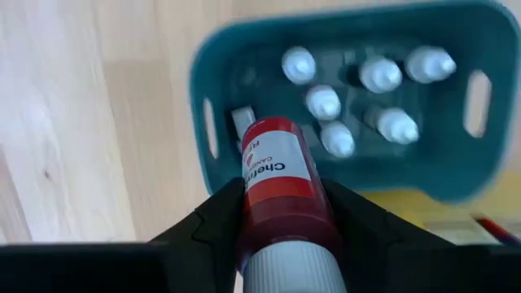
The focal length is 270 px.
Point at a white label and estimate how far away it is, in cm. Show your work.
Location: (272, 155)
Edge pixels: (243, 163), (302, 153)
Size in pixels = sqrt((302 - 243)**2 + (163 - 153)**2) = 60 px
Real size ~ 2.4 cm
Depth = focal length * real size / size in pixels = 270 * 2.4 / 60 = 10.8 cm
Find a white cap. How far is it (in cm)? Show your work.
Location: (291, 267)
Edge pixels: (247, 266), (338, 266)
Size in pixels = 338 - 247 = 91 px
Real size ~ 2.3 cm
Depth = focal length * real size / size in pixels = 270 * 2.3 / 91 = 6.8 cm
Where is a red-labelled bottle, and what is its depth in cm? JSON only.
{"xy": [290, 239], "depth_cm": 7.1}
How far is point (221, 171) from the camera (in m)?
0.16
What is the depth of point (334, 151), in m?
0.15
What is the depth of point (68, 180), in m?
0.21
